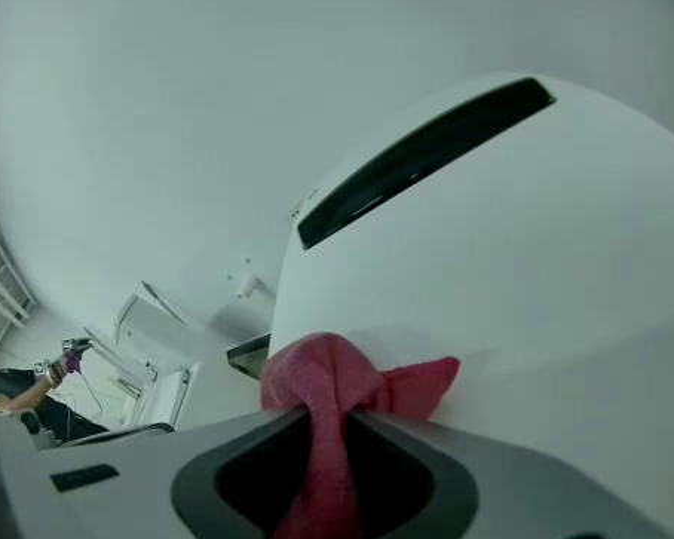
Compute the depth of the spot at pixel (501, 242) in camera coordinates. 12 cm
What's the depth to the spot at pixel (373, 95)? 39 cm
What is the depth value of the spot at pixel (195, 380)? 64 cm
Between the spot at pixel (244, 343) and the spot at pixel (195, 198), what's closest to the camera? the spot at pixel (195, 198)
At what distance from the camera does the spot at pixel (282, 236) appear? 67 cm
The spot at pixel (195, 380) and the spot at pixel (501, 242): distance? 90 cm
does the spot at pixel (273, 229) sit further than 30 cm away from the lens yep
